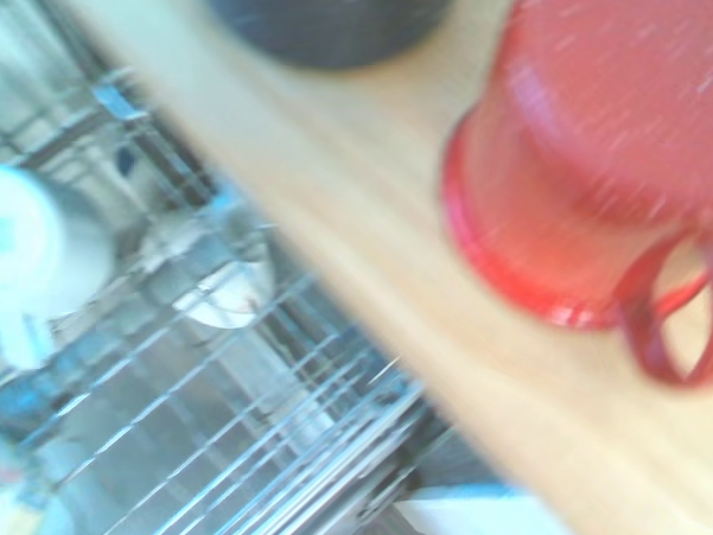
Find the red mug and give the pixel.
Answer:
(600,190)

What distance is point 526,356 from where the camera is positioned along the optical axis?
217 mm

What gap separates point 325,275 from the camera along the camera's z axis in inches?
8.98

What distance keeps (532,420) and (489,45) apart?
0.128 m

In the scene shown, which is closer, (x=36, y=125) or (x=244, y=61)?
(x=244, y=61)

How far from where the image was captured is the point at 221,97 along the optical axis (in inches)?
9.64

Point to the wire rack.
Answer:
(221,392)

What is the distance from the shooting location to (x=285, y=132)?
9.46 inches

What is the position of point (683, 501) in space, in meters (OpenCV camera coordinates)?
(0.094, 0.067, 0.203)

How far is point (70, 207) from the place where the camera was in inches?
17.85

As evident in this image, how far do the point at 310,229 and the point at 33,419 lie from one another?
13.81 inches

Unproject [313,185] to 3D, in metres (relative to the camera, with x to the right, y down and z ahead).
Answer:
(-0.014, -0.027, 0.235)

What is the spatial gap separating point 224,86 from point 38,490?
0.297 metres

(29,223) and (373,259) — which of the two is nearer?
(373,259)

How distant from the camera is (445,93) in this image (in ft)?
0.795

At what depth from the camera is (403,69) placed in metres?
0.245

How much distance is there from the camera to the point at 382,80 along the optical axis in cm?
24.4

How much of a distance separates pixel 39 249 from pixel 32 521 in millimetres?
159

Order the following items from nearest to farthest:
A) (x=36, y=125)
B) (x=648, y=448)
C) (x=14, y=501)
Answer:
(x=648, y=448) < (x=14, y=501) < (x=36, y=125)
